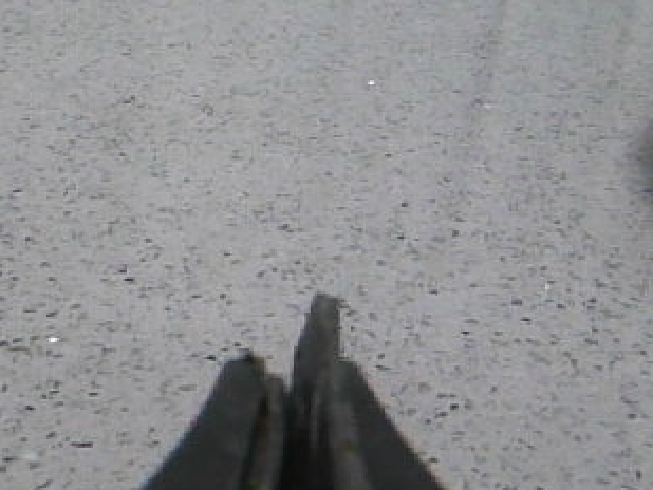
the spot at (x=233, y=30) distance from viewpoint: 17.0 inches
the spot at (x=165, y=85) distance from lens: 14.7 inches
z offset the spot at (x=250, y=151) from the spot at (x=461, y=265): 1.9 inches
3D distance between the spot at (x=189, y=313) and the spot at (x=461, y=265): 3.1 inches
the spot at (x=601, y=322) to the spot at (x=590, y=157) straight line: 4.0 inches
